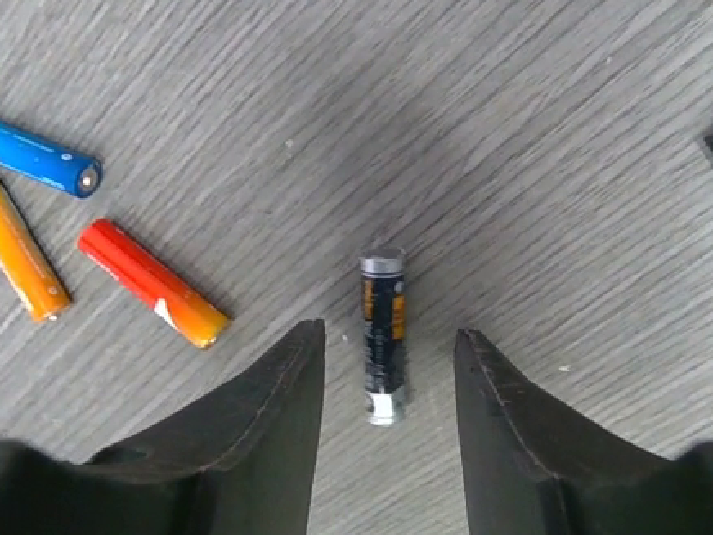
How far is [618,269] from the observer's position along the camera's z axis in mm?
134

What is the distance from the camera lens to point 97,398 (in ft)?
0.627

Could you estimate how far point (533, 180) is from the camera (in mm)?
134

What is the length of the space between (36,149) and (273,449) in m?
0.110

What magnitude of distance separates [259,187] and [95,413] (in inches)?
3.55

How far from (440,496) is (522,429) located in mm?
86

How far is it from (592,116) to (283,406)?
0.083 metres

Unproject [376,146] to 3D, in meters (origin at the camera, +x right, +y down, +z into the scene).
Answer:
(0.005, -0.027, 0.143)

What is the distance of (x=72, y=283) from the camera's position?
0.595ft

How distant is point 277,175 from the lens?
153 millimetres

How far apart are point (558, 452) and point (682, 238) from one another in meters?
0.072

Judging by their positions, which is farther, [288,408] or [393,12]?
[393,12]

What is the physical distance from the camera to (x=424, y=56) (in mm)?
134

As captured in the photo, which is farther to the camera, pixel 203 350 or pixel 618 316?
pixel 203 350

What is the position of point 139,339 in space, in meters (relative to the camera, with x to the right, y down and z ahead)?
(-0.059, 0.020, 0.180)

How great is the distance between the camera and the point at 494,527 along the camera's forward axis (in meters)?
0.089

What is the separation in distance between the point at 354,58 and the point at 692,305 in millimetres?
90

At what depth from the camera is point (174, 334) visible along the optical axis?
0.577ft

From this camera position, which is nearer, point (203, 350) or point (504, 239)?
point (504, 239)

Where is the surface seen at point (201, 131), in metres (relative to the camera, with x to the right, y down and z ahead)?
(-0.037, -0.033, 0.156)

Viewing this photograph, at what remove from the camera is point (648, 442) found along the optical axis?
0.467 ft

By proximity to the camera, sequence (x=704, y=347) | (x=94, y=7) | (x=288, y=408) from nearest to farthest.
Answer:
1. (x=288, y=408)
2. (x=704, y=347)
3. (x=94, y=7)

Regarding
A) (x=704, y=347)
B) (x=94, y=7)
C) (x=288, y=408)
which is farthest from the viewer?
(x=94, y=7)
